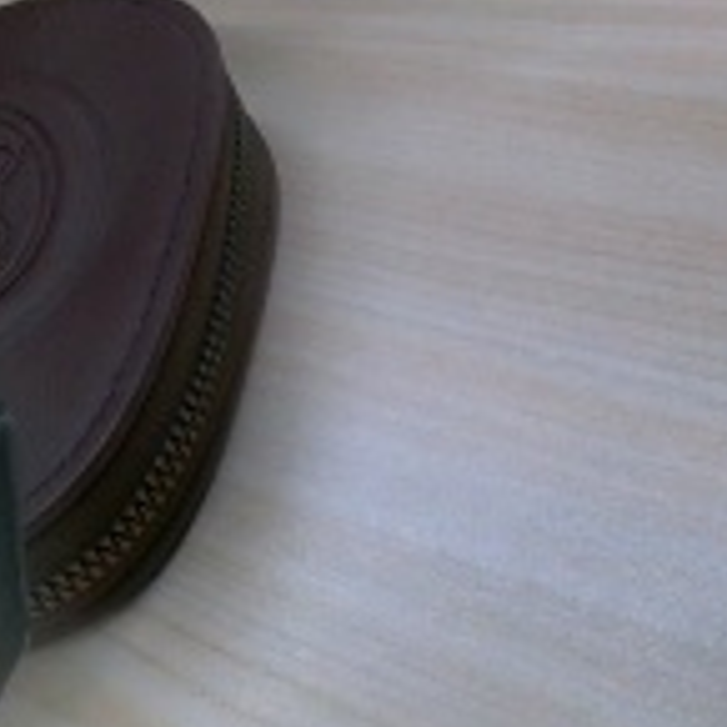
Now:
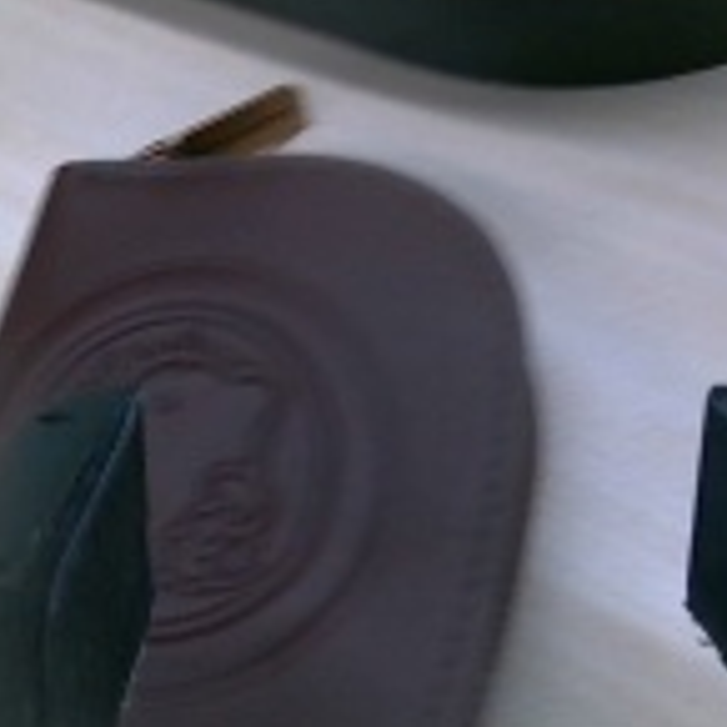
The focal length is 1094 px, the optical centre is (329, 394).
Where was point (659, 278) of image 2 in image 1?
[379, 63]
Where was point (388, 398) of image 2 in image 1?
[107, 134]
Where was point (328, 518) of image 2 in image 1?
[54, 232]
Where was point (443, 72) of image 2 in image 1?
out of view
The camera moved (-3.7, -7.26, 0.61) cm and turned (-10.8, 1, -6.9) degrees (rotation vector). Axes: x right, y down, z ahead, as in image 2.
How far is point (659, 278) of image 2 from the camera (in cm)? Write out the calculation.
In image 1: (379, 63)
Lens distortion: small
Without the rotation = (379, 63) rotated by (10.8, -1, 6.9) degrees = (419, -170)
Parallax in y = -170 - 278 = -448 px
Pixels from centre = -170 - 394 = -564 px
Depth = (focal length * move down - pixels from centre * move ahead) / parallax = (1094 * (-7.26) - (-564) * 0.61) / (-448) = (-7942.44 - (-344.04)) / (-448) = -7598.4 / (-448) = 17.0 cm
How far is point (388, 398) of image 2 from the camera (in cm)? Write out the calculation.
In image 1: (107, 134)
Lens distortion: small
Without the rotation = (107, 134) rotated by (10.8, -1, 6.9) degrees = (119, -127)
Parallax in y = -127 - 398 = -525 px
Pixels from centre = -127 - 394 = -521 px
Depth = (focal length * move down - pixels from centre * move ahead) / parallax = (1094 * (-7.26) - (-521) * 0.61) / (-525) = (-7942.44 - (-317.81)) / (-525) = -7624.63 / (-525) = 14.5 cm
